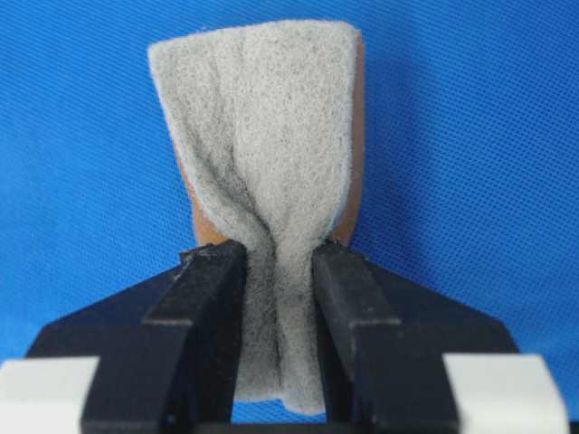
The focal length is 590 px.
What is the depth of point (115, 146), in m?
0.186
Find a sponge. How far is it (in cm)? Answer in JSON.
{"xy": [262, 135], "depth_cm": 15.5}
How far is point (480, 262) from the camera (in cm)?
17.6
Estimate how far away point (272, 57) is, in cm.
15.4
